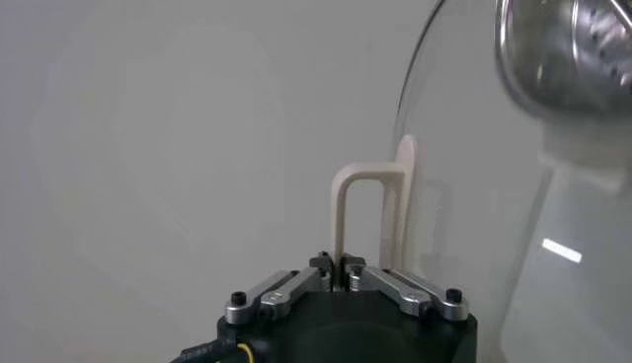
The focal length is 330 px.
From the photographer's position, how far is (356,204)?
0.56 meters

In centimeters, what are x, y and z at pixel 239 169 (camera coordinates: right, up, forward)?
(-13.6, 2.6, 55.3)

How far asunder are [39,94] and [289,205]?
0.46 metres

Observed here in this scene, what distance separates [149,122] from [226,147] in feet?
0.45

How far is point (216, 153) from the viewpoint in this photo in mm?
548

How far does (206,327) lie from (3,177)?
1.566ft

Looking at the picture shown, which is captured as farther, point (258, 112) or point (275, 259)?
point (275, 259)

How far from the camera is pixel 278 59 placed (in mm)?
495

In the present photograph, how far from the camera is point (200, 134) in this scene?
54.1 centimetres

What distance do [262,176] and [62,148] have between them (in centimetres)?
36.2

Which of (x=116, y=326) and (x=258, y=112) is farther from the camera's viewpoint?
(x=116, y=326)

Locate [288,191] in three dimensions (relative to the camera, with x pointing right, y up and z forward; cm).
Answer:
(-5.2, -1.2, 55.8)

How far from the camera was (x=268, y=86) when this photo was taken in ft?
1.67

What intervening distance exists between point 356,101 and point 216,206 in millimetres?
303

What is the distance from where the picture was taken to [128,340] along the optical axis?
2.234 ft

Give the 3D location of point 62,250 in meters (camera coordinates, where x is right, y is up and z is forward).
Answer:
(-0.508, -0.129, 0.635)

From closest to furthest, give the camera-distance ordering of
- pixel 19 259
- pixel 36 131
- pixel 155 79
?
pixel 155 79, pixel 36 131, pixel 19 259

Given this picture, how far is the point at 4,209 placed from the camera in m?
0.62

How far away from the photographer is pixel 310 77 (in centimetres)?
50.1

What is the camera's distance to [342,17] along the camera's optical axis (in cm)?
47.4

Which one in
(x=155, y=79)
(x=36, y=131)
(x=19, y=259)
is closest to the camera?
(x=155, y=79)

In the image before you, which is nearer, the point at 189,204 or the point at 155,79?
the point at 155,79

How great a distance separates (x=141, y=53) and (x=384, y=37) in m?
0.38
